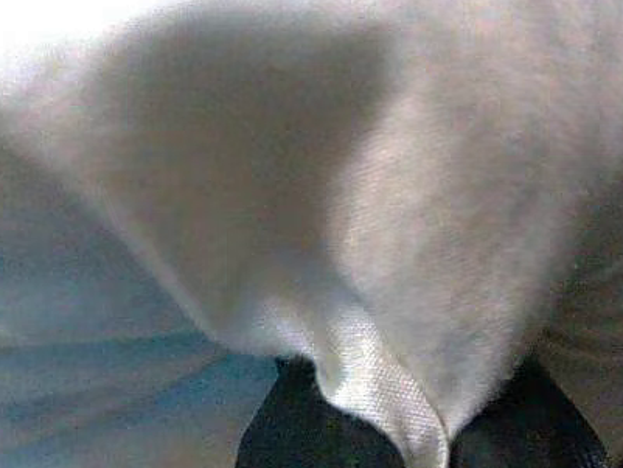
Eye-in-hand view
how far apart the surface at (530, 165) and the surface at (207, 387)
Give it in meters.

0.051 m.

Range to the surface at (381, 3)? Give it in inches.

2.2 in.

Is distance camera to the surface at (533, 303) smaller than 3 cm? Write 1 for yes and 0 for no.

0

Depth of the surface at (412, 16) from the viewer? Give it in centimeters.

5.7 cm.

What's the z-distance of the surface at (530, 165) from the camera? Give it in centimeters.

5.8 cm.

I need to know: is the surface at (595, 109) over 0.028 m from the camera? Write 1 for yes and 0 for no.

1

